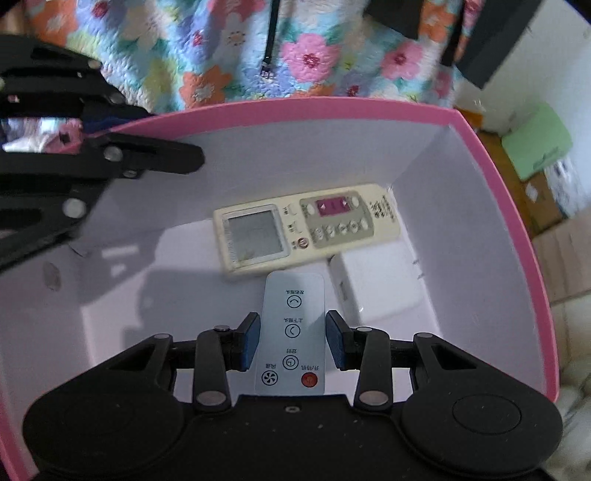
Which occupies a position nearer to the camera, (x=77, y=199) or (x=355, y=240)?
(x=77, y=199)

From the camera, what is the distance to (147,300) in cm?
17.6

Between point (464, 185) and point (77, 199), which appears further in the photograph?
point (464, 185)

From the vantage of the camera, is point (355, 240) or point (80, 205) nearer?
point (80, 205)

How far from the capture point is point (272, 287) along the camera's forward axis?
0.496 feet

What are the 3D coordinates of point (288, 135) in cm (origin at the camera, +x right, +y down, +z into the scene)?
(-0.3, -6.1, 13.1)

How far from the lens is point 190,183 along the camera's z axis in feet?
0.479

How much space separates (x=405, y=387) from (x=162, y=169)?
8.29 inches

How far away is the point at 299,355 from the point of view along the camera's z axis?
13.1cm

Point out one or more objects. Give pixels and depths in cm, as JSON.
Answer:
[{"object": "beige air-conditioner remote", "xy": [307, 228], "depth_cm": 19.9}, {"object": "slim white fan remote", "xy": [292, 333], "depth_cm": 13.8}, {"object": "pink-rimmed cardboard box", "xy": [482, 153], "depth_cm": 13.9}]

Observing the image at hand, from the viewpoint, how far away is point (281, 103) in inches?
4.19

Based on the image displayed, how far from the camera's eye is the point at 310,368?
12.8 cm

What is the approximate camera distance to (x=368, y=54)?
0.632 m

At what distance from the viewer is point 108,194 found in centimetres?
12.2

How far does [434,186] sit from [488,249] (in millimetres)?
64

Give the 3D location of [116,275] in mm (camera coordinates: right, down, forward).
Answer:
(-134, 14, 176)

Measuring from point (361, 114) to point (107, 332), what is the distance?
219mm

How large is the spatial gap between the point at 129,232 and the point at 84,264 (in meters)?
0.051
